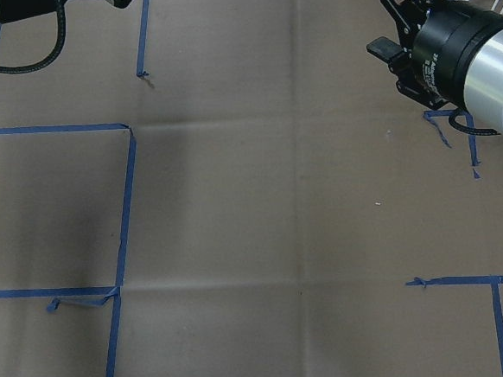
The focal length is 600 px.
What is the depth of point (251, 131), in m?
0.88
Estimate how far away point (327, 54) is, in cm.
92.8
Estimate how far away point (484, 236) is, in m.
0.80
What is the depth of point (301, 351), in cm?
75.4
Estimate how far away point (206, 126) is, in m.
0.89
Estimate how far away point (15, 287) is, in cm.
80.6
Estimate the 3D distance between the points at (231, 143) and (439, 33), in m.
0.48
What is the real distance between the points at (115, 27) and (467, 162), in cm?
58.7
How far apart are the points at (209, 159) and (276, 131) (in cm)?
10.5
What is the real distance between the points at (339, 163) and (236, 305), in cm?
24.0
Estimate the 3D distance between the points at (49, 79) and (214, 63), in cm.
25.9
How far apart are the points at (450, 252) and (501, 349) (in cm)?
12.9
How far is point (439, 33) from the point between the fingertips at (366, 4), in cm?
14.1
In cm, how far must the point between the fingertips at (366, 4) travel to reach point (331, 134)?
32.1
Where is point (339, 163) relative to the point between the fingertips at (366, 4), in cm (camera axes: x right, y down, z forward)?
0.0, 16.8, 28.2
